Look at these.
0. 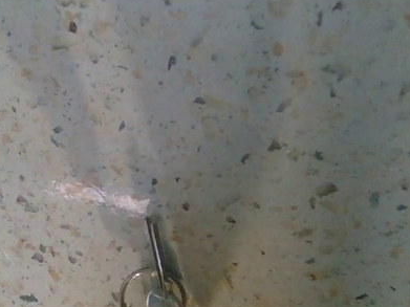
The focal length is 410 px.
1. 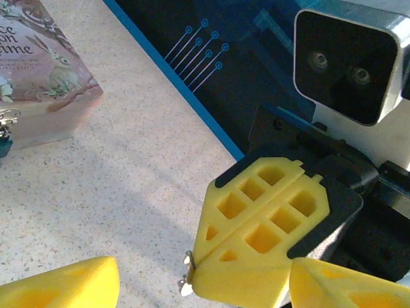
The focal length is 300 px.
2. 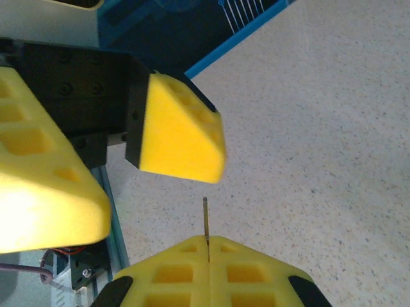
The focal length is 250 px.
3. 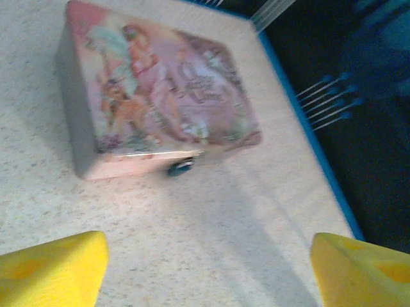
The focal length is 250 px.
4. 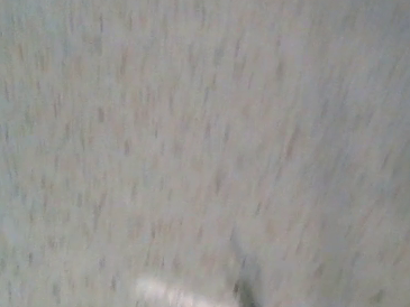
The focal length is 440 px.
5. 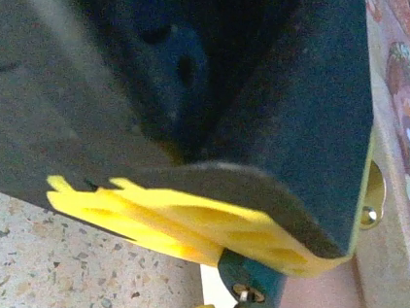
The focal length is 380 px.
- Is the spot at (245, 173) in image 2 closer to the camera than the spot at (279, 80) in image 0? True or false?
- False
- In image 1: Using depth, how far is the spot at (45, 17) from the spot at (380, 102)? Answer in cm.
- 40.8 centimeters
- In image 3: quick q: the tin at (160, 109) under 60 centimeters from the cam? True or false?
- True
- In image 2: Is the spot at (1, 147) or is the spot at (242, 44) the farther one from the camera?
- The spot at (242, 44)
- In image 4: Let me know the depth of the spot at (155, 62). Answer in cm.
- 22.3 centimeters
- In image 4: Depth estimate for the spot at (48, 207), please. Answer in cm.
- 24.9 centimeters
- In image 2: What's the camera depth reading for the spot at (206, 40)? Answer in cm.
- 71.5 centimeters
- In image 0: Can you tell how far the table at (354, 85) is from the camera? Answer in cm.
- 7.3 centimeters
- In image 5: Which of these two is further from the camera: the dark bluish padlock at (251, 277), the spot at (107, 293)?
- The spot at (107, 293)
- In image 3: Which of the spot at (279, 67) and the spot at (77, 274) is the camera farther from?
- The spot at (279, 67)
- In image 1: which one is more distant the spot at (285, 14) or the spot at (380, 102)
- The spot at (285, 14)
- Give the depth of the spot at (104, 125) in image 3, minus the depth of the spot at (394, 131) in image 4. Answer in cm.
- 5.7 centimeters
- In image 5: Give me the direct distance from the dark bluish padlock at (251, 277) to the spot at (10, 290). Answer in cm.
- 8.8 centimeters
